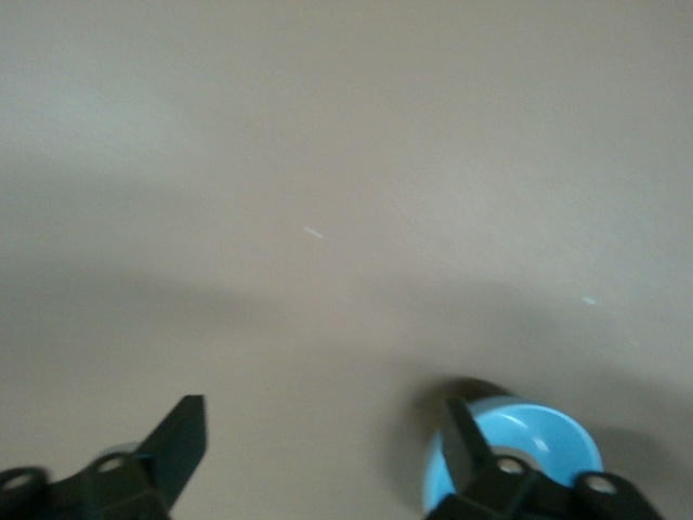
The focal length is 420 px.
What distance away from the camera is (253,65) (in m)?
0.305

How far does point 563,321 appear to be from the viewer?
35.3cm

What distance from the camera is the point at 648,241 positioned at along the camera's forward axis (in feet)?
1.147

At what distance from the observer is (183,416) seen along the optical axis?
13.3 centimetres

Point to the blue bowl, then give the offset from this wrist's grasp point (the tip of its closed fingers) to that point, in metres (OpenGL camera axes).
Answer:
(541, 440), offset (0.157, -0.072, -0.154)

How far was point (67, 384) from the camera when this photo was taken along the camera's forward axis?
324 mm

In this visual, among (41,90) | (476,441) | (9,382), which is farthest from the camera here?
(9,382)

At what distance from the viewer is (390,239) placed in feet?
1.087

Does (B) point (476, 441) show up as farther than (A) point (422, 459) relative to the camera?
No

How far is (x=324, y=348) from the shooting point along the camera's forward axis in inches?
13.33

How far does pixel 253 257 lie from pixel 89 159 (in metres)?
0.138

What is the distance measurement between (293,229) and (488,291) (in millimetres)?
166

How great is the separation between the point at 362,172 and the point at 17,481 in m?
0.270

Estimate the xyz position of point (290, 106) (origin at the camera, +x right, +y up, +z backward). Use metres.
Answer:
(-0.044, 0.117, -0.311)

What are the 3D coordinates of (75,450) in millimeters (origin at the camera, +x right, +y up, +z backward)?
(-219, -148, -332)

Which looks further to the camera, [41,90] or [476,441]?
[41,90]

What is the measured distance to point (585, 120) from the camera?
0.331 meters

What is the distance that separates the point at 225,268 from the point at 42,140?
0.516 feet
